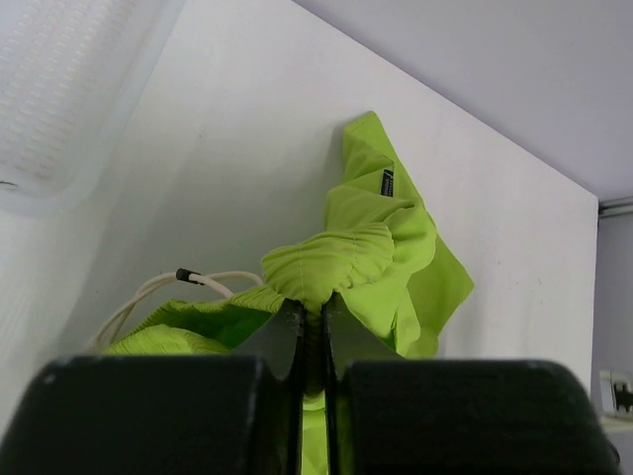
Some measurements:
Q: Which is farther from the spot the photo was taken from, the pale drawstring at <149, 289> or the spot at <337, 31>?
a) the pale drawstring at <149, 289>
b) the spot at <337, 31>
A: b)
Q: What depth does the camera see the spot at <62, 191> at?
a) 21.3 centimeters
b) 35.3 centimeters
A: b)
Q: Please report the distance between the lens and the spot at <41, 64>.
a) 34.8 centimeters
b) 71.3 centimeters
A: a)
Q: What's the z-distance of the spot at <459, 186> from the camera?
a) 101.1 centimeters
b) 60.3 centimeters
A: b)
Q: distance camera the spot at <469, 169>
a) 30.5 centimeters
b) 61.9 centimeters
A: b)
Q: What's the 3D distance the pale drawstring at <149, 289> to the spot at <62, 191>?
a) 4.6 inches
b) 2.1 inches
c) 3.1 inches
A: a)
